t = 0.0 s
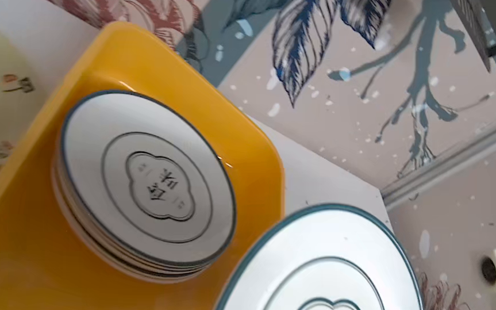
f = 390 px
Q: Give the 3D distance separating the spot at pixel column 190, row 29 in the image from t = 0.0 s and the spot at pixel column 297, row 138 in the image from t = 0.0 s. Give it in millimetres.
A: 296
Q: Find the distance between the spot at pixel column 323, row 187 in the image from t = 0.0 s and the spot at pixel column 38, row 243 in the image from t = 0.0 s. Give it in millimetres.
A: 515
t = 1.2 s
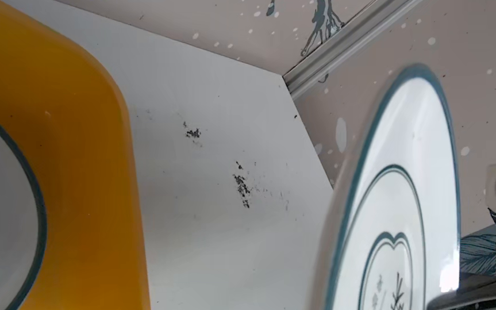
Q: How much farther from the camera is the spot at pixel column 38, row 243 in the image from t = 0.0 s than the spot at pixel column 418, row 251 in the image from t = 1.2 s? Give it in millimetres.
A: 164
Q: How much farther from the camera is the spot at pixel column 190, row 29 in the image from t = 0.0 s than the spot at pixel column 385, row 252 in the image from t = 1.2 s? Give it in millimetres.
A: 428
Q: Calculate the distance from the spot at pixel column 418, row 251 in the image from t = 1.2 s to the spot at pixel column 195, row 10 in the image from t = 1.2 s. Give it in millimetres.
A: 507
